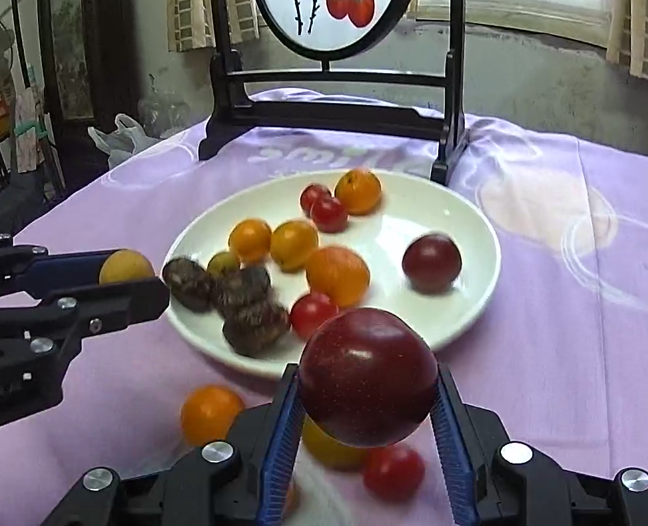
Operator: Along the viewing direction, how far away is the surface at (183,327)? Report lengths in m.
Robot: 0.242 m
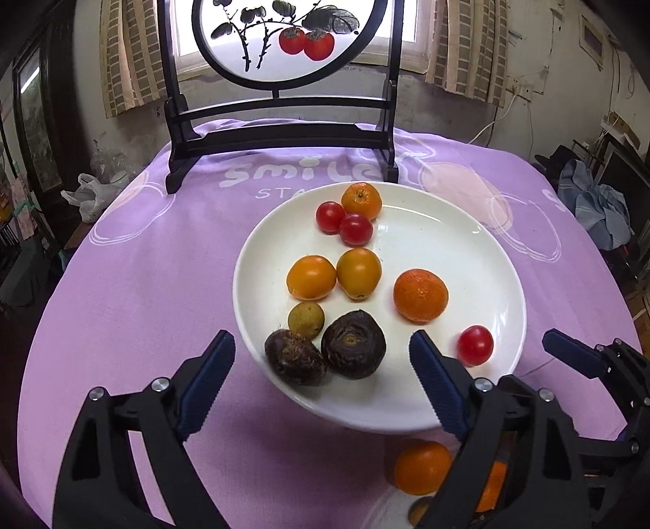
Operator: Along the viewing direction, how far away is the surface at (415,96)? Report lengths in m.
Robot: 0.768 m
